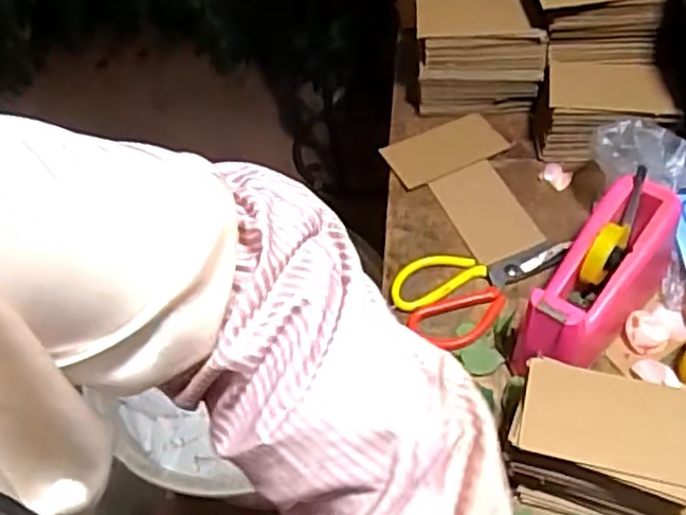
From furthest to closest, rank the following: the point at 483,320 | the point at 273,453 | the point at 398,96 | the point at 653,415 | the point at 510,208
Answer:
the point at 398,96, the point at 510,208, the point at 483,320, the point at 653,415, the point at 273,453

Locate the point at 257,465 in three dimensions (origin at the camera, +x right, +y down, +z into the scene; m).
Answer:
(-0.038, 0.093, 0.322)

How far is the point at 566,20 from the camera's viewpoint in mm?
789

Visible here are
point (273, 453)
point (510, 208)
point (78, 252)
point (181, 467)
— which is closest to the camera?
point (78, 252)

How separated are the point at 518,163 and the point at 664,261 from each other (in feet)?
0.679

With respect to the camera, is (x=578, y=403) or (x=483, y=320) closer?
(x=578, y=403)

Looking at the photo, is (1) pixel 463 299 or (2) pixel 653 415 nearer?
(2) pixel 653 415

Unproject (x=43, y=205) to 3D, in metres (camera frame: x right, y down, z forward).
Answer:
(-0.108, -0.019, 0.263)

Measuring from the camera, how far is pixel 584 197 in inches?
31.40

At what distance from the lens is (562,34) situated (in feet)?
2.621

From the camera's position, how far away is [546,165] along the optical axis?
2.643 ft

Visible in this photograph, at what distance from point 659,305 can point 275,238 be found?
1.689ft

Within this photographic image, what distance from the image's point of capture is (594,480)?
0.547 meters

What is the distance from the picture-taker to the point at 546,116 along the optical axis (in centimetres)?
84.5

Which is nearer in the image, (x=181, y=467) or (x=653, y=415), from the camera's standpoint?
(x=653, y=415)

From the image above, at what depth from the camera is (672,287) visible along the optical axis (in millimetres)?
687

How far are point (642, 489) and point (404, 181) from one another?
0.423m

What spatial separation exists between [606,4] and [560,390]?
45.9 centimetres

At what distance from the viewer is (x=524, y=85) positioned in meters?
0.833

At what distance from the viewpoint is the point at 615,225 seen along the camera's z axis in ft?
2.102

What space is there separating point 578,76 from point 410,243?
28.2 centimetres

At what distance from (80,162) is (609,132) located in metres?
0.579

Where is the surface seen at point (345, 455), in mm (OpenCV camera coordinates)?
(1, 85, 305)
